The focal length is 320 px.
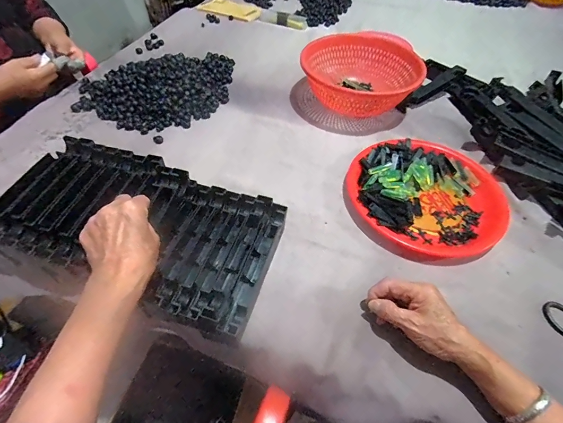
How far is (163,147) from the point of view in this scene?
642mm

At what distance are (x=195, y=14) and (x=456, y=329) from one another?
3.564 feet

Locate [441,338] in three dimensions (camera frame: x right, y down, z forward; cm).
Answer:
(17.8, 14.1, 36.1)

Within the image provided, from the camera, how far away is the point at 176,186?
462 mm

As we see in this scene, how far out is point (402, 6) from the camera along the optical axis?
48.42 inches

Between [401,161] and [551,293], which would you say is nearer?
[551,293]

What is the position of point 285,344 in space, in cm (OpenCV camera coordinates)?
(0.5, 16.8, 40.9)

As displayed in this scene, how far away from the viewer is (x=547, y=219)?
0.552 meters

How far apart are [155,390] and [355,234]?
519 mm

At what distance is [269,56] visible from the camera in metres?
0.852

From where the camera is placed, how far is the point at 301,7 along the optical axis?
1.139m

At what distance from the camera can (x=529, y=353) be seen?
41.5 centimetres

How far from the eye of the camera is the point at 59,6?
5.016ft

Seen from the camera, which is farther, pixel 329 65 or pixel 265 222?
pixel 329 65

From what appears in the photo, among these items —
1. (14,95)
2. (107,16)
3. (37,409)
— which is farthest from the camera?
(107,16)

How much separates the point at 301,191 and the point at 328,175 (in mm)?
65

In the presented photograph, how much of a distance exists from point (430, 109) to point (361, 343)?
57.5 centimetres

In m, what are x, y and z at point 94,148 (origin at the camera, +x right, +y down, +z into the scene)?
(-0.291, -0.098, 0.498)

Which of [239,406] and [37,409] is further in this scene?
[239,406]

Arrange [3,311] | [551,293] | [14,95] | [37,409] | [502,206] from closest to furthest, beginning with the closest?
[37,409]
[551,293]
[502,206]
[14,95]
[3,311]

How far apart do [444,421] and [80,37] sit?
2.072 meters

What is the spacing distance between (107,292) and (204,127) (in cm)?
45.9

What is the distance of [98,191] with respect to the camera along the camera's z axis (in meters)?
0.457
